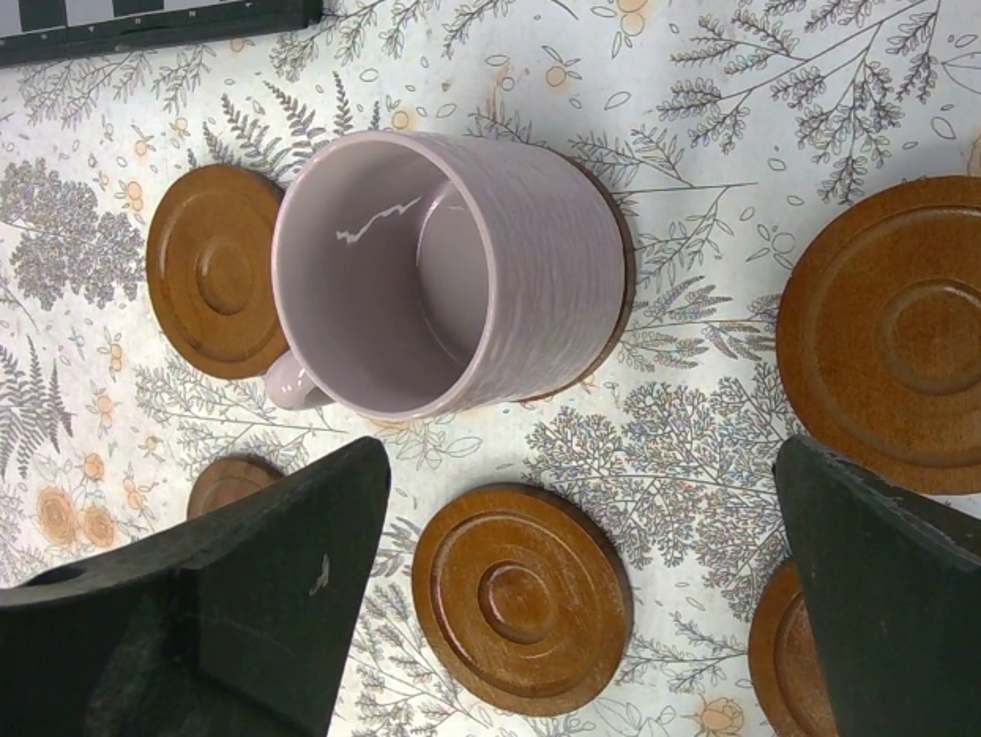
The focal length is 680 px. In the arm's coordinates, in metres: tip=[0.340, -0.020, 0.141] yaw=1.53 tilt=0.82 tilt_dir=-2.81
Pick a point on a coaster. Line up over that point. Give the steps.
Coaster: pixel (521, 587)
Where the gripper would land: (708, 372)
Gap right in the picture ≈ -0.085 m
Gap up in the picture ≈ -0.105 m
Picture right, in the arm's axes = (cos(yaw), sin(yaw)) = (cos(1.53), sin(1.53)) = (0.041, 0.999)
Picture up, in the arm's axes = (-sin(yaw), cos(yaw)) = (-0.999, 0.041)
Move = gap right × picture right + gap up × picture up = -0.085 × (0.041, 0.999) + (-0.105) × (-0.999, 0.041) = (0.101, -0.089) m
Goal = tip + move = (0.340, -0.020) + (0.101, -0.089) = (0.441, -0.109) m
Distance to move = √(0.101² + (-0.089)²) = 0.135 m
Lined up to begin with (within 0.02 m)? 0.135 ≥ 0.02, so no
